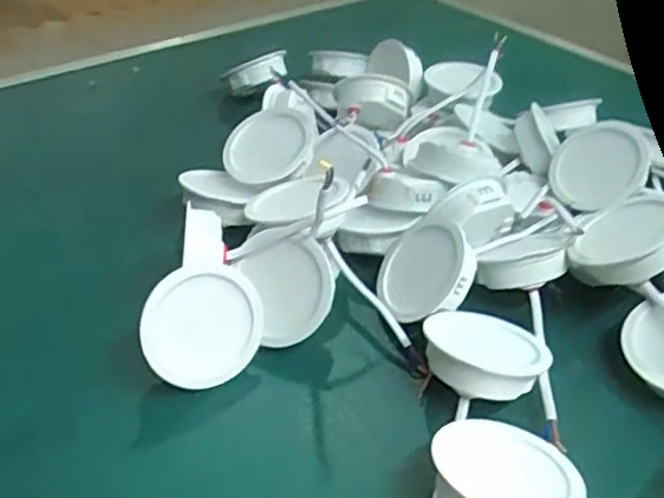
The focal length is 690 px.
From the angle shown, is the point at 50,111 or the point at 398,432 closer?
the point at 398,432

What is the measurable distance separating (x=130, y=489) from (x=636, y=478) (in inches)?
10.38

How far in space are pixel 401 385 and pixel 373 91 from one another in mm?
259

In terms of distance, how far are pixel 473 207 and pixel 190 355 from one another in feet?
0.66

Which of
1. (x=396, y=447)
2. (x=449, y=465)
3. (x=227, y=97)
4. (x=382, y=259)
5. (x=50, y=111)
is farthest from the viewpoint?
(x=50, y=111)

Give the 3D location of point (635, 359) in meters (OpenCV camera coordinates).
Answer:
(0.176, 0.064, 0.399)

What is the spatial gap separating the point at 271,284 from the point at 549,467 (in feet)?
0.62

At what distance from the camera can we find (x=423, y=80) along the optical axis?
63.5cm

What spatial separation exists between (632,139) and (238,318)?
1.011 feet

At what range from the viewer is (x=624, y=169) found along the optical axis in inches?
19.24

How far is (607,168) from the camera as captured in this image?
49.8cm

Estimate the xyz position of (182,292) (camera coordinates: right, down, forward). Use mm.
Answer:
(-83, 24, 383)

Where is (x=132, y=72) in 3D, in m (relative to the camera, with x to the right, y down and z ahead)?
(-0.222, -0.197, 0.764)

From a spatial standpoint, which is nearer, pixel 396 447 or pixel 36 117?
pixel 396 447

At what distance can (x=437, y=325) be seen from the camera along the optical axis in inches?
16.01

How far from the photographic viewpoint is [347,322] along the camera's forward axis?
447 mm

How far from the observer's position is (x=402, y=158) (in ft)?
1.87

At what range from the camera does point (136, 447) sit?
37.3cm

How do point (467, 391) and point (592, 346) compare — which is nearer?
point (467, 391)

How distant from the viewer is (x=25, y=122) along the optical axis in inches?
30.19

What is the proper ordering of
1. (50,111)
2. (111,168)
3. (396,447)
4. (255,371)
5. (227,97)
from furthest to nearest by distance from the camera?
(111,168) → (50,111) → (227,97) → (255,371) → (396,447)

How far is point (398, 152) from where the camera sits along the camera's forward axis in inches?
22.70

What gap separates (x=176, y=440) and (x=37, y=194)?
622mm
